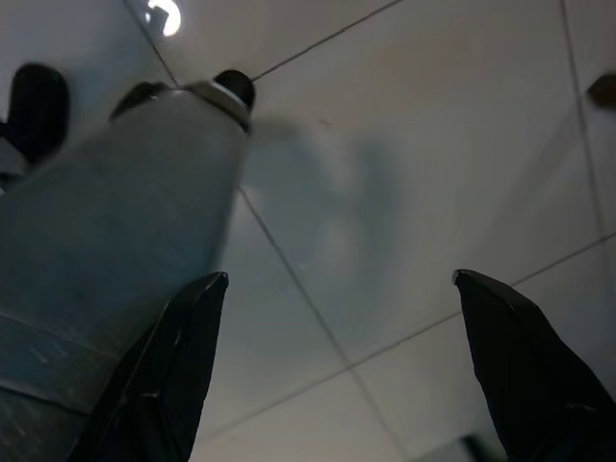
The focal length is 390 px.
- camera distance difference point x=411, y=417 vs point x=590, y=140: 134 mm
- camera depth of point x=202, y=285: 95 mm
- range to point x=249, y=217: 630 mm
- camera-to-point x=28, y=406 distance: 76 mm
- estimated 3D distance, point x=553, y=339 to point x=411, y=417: 860 mm
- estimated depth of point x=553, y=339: 79 mm
